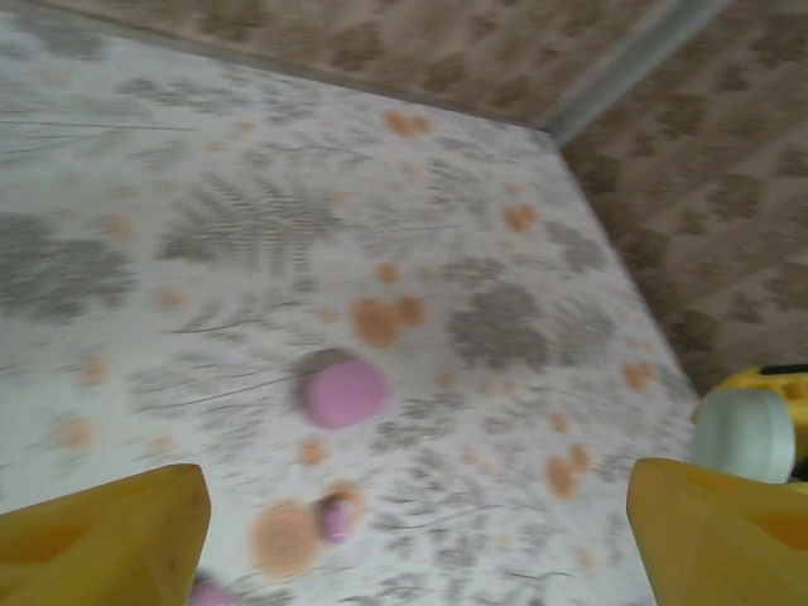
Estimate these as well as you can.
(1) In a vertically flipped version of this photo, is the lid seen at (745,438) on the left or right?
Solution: right
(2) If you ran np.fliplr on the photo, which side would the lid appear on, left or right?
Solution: left
